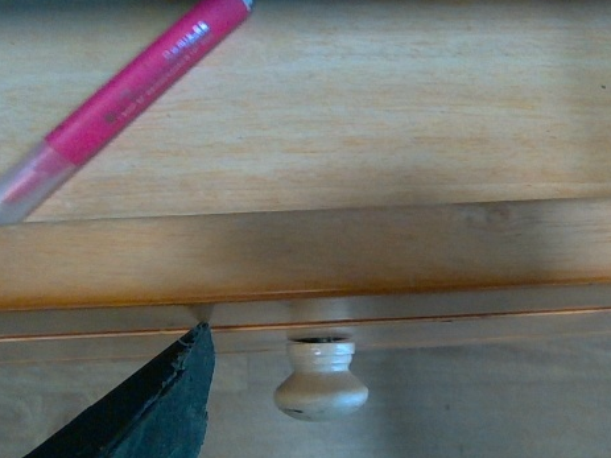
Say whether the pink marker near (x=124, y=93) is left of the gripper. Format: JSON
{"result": true}
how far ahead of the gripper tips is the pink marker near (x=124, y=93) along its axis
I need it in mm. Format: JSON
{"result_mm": 117}
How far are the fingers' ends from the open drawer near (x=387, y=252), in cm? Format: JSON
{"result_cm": 2.3}
